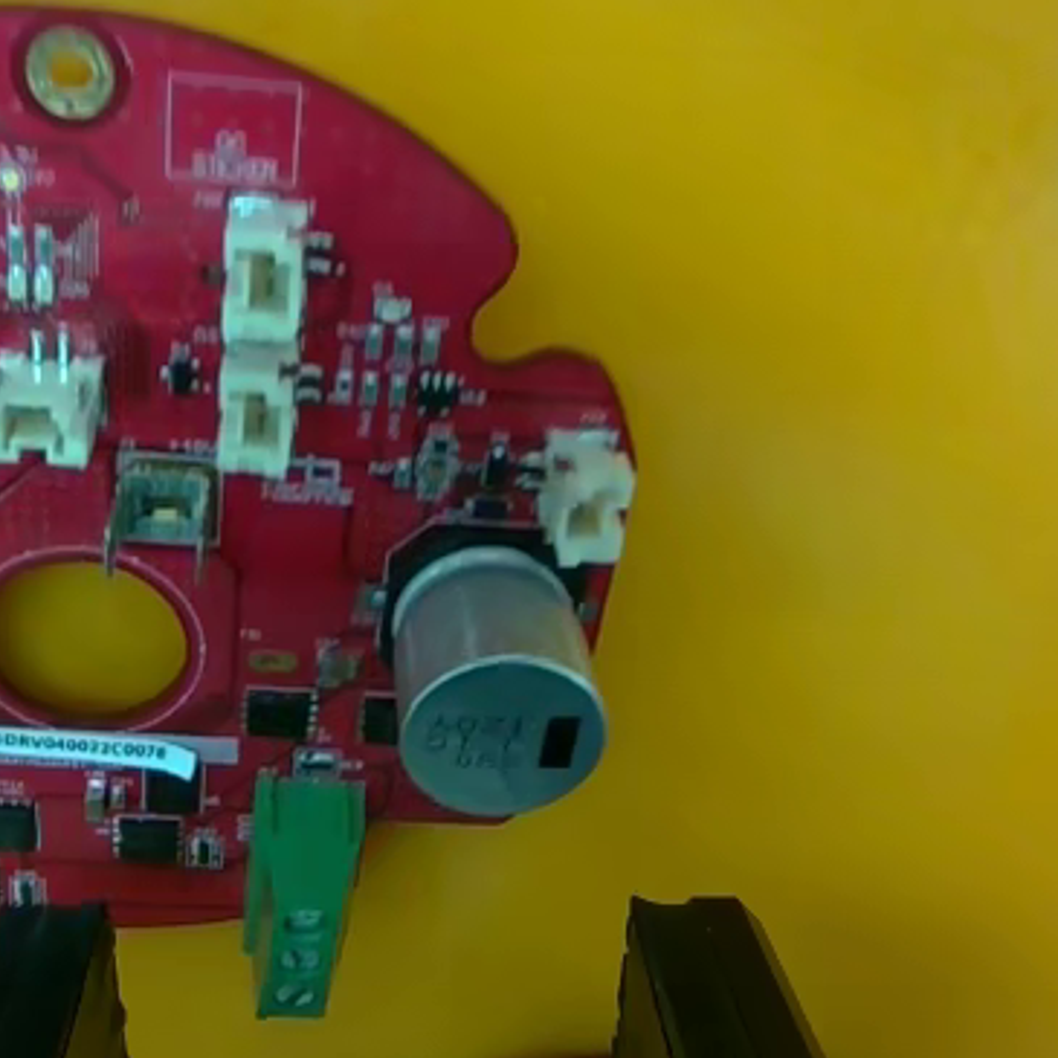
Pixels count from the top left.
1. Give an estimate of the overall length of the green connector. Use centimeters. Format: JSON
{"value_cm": 2.4}
